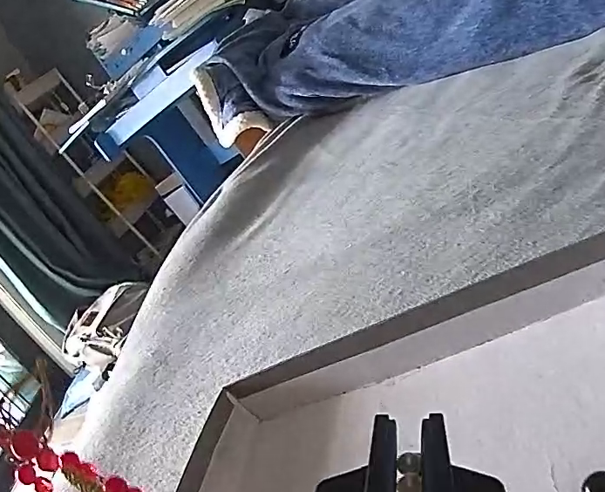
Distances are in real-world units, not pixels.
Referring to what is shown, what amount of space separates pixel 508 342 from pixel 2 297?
2.107 meters

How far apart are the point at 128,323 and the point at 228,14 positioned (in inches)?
37.47

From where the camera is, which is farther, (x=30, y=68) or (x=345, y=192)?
(x=30, y=68)

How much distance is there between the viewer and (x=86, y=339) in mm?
1660

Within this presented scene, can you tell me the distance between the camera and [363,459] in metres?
0.267

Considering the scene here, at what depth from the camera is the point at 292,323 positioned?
0.451 metres

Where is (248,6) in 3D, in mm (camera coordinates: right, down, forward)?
(-165, -633, 1326)

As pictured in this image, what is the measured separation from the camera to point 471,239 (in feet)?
1.260

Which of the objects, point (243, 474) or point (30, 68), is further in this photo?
point (30, 68)

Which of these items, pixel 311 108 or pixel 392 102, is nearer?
pixel 392 102

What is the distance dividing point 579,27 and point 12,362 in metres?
2.200

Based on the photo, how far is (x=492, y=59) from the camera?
2.593 ft

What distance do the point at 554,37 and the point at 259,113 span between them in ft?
1.837

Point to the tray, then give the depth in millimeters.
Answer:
(453, 332), 278 millimeters

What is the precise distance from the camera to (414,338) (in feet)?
0.941

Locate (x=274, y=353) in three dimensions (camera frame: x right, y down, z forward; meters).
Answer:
(-0.024, 0.086, 0.429)

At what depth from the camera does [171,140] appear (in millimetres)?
1986

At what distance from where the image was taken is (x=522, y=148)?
443 mm
